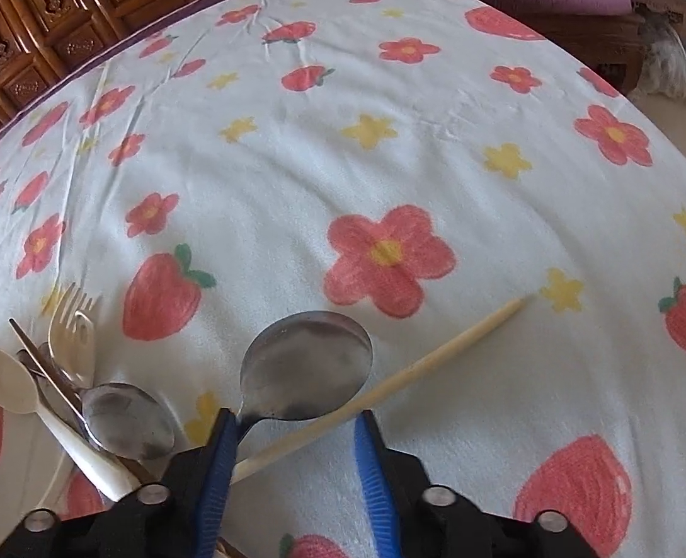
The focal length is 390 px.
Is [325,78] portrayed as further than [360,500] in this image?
Yes

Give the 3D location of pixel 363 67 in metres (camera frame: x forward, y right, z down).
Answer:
(0.244, 0.018, -0.148)

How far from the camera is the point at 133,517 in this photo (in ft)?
0.198

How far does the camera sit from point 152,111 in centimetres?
27.5

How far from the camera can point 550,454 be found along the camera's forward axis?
112 mm

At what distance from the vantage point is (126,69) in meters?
0.358

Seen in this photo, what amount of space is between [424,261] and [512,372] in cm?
5.7

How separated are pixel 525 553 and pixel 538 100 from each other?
23.7 centimetres

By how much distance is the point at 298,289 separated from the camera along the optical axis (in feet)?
0.529

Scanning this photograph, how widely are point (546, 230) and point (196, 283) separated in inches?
6.39

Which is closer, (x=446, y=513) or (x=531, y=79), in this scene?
(x=446, y=513)

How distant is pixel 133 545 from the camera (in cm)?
5.2

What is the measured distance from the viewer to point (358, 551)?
106mm

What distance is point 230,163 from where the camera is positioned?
21.2 centimetres

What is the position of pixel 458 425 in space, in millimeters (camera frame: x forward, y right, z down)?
(123, 41, 49)

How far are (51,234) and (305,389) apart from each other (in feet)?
0.758

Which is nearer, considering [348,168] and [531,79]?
[348,168]
